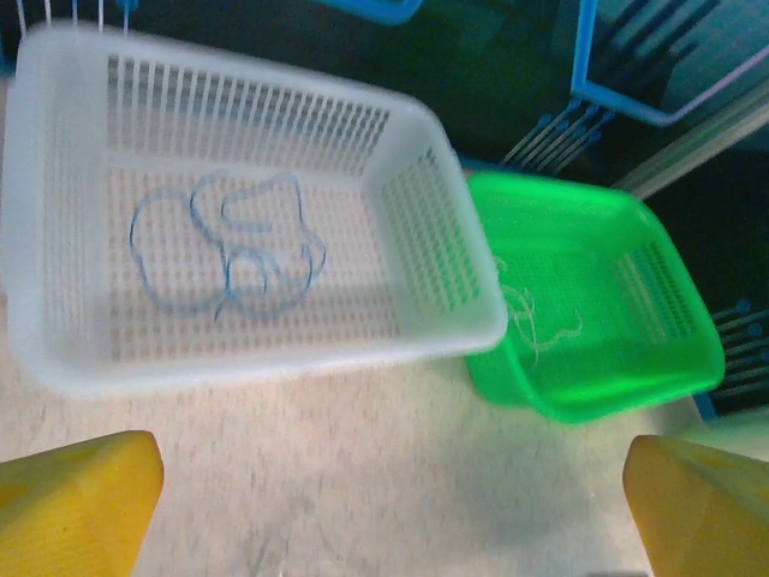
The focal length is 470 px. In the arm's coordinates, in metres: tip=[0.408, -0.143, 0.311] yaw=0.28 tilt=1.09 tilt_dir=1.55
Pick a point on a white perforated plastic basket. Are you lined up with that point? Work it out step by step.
White perforated plastic basket: at (222, 216)
Where the gripper would land if it went straight down: (176, 530)
Offset right in the image ≈ -0.020 m (measured in the arm's xy plane; from this camera angle, the point appears right of the landing spot)
Offset up in the image ≈ 0.253 m
Image right, in the arm's axes = (cos(yaw), sin(yaw)) = (cos(0.28), sin(0.28)) = (0.961, 0.276)
Image up, in the arm's axes = (-sin(yaw), cos(yaw)) = (-0.276, 0.961)
Move = offset right * image right + offset up * image up = -0.020 * (0.961, 0.276) + 0.253 * (-0.276, 0.961) = (-0.089, 0.238) m
Target = tip + move = (0.408, -0.143) + (-0.089, 0.238) = (0.319, 0.095) m
Distance to move = sqrt((-0.089)^2 + 0.238^2) = 0.254 m
Lined up (within 0.02 m)? 0.254 >= 0.02, so no
